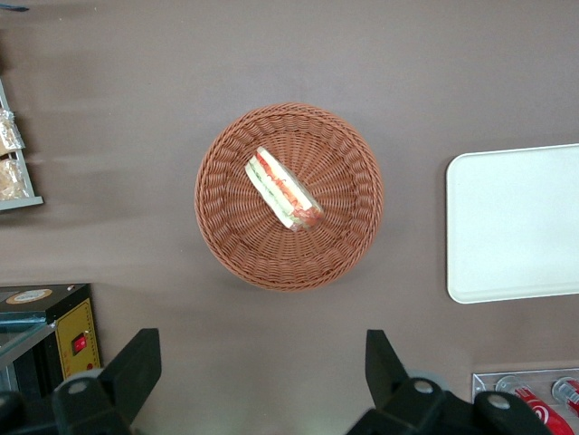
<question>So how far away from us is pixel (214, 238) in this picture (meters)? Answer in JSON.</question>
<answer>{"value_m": 0.565}</answer>
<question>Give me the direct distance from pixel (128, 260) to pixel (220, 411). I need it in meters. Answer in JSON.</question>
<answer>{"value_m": 0.337}</answer>
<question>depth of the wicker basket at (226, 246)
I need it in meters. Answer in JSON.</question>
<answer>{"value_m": 0.578}</answer>
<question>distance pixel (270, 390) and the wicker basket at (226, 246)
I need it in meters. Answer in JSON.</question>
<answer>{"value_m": 0.299}</answer>
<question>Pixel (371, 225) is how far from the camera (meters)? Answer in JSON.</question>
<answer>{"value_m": 0.552}</answer>
